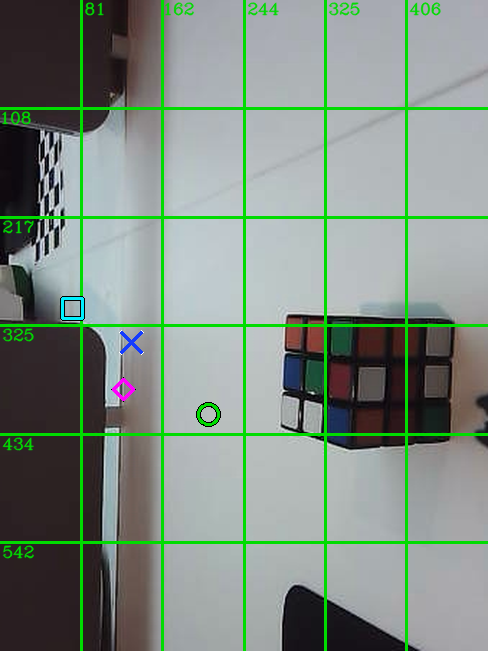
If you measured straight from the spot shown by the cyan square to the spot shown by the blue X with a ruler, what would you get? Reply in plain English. The real-world distance between the spot shown by the cyan square and the spot shown by the blue X is approximately 10.3 in.
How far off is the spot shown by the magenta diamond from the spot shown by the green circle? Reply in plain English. The actual distance between the spot shown by the green circle and the spot shown by the magenta diamond is close to 8.7 in.
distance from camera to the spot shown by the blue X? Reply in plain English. The camera is separated from the spot shown by the blue X by 27.8 in.
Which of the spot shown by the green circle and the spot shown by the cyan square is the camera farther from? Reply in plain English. Of the spot shown by the green circle and the spot shown by the cyan square, the more remote from the camera is the spot shown by the cyan square.
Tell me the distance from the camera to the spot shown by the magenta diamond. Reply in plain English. The image puts the spot shown by the magenta diamond at a depth of 28.8 in.
